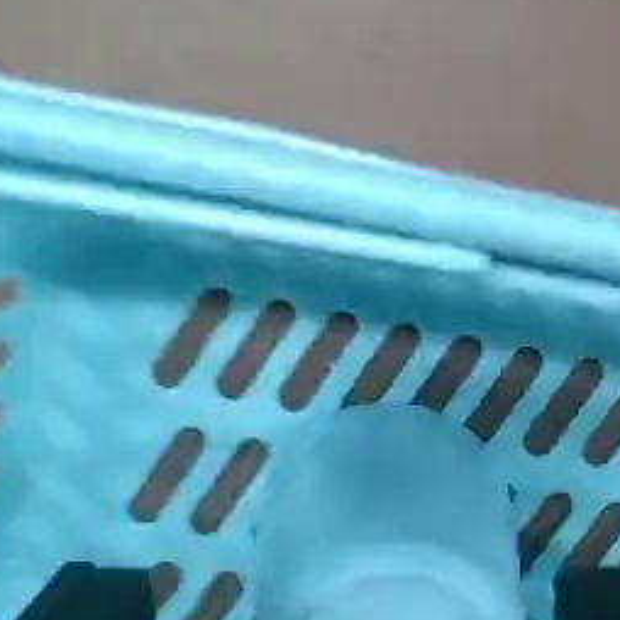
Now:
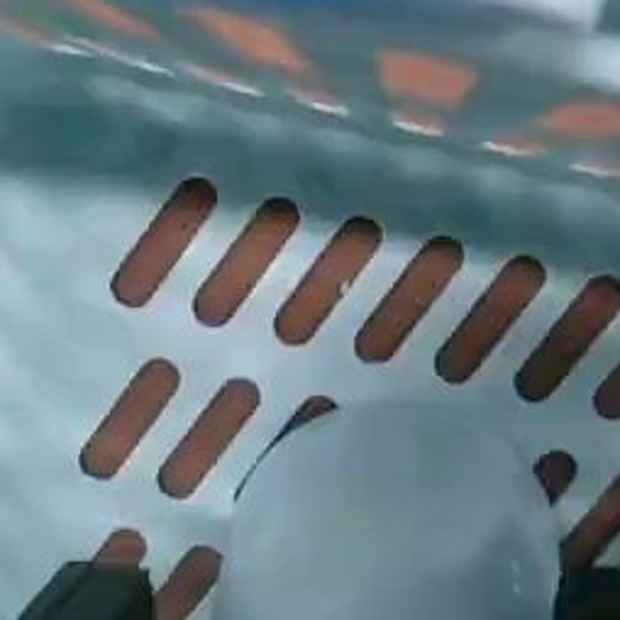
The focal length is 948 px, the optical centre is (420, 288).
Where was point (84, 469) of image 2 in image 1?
[132, 517]
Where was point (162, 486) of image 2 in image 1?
[194, 526]
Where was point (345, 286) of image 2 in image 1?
[332, 364]
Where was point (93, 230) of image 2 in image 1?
[136, 331]
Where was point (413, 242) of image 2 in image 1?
[382, 328]
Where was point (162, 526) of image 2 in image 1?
[195, 557]
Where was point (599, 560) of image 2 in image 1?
[535, 564]
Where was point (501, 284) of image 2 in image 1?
[451, 355]
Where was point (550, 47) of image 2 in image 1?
[473, 273]
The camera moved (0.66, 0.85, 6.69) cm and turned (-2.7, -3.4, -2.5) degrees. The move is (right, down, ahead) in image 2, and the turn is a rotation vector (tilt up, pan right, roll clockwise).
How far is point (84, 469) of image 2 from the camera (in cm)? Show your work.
In image 1: (132, 517)
Lens distortion: small
Without the rotation = (132, 517) rotated by (2.7, 3.4, 2.5) degrees = (186, 456)
Shift in x = 186 − 84 = 102 px
Pixels from centre = 186 − 420 = -234 px
Depth = (focal length × move right − pixels from centre × move ahead) / shift = (948 × 0.66 − (-234) × 6.69) / 102 = (625.68 − (-1565.46)) / 102 = 2191.14 / 102 = 21.5 cm
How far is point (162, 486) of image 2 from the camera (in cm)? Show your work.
In image 1: (194, 526)
Lens distortion: small
Without the rotation = (194, 526) rotated by (2.7, 3.4, 2.5) degrees = (246, 468)
Shift in x = 246 − 162 = 84 px
Pixels from centre = 246 − 420 = -174 px
Depth = (focal length × move right − pixels from centre × move ahead) / shift = (948 × 0.66 − (-174) × 6.69) / 84 = (625.68 − (-1164.06)) / 84 = 1789.74 / 84 = 21.3 cm
